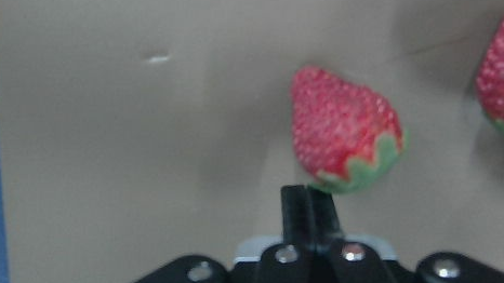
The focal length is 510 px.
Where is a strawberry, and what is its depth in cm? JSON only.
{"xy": [349, 139], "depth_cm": 13.1}
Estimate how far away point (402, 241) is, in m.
0.18
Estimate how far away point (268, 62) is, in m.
0.15
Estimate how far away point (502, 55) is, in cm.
13.7
